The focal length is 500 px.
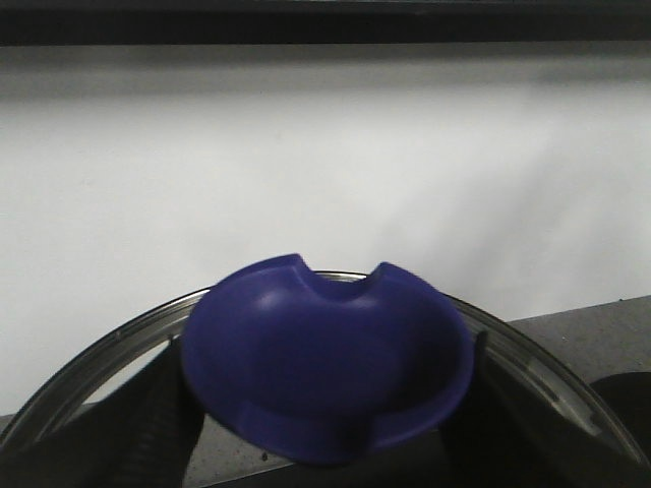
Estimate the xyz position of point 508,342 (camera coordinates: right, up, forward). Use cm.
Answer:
(7.2, -4.7, 20.1)

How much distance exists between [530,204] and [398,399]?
410mm

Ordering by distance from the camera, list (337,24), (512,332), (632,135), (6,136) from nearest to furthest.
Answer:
(512,332)
(337,24)
(6,136)
(632,135)

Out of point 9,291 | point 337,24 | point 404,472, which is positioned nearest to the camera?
point 337,24

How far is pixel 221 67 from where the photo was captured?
315 mm

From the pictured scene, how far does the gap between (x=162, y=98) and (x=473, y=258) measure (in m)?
0.313

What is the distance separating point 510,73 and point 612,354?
31.4cm

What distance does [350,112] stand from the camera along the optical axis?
14.19 inches

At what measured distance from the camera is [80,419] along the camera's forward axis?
7.4 centimetres

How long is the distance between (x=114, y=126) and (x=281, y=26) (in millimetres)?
131

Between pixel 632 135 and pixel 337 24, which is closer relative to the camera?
pixel 337 24

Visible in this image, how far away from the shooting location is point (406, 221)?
0.430 m

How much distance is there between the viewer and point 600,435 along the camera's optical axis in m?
0.180

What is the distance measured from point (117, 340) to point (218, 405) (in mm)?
108

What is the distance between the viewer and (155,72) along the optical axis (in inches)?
12.00

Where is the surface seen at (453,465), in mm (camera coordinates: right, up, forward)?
(25, -48, 101)

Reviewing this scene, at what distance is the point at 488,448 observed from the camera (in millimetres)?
86

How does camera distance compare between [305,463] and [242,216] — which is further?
[242,216]

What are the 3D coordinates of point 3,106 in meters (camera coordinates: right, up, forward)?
(-0.184, 0.067, 0.290)

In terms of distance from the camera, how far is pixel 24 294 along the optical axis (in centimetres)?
36.0

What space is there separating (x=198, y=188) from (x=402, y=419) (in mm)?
299

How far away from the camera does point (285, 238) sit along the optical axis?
0.403 meters
